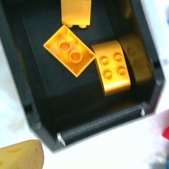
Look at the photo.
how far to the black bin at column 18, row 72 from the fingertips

10 centimeters

